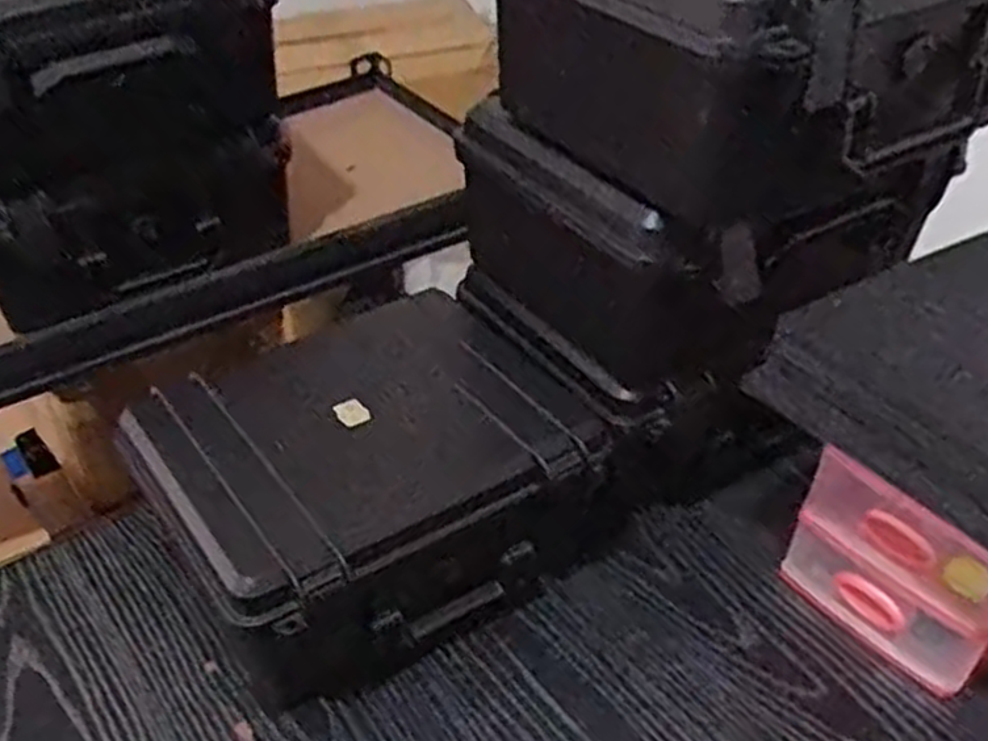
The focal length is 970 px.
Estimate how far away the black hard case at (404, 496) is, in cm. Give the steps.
Endpoints: (225, 632), (600, 410)
Real size ≈ 30.0 cm
Size in the image = √((600 − 225)² + (632 − 410)²) = 436 px
Depth = focal length × real size ÷ size in the image = 970 × 30.0 ÷ 436 = 66.7 cm
